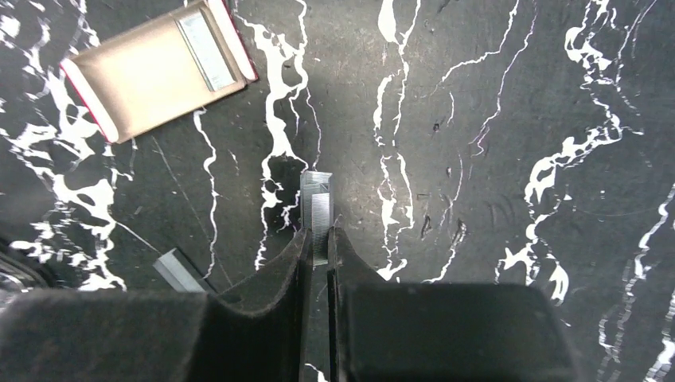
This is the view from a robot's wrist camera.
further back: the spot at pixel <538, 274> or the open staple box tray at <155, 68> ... the spot at pixel <538, 274>
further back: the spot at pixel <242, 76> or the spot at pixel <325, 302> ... the spot at pixel <325, 302>
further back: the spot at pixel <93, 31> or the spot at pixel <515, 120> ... the spot at pixel <515, 120>
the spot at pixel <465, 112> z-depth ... 183mm
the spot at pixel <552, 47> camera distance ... 177mm
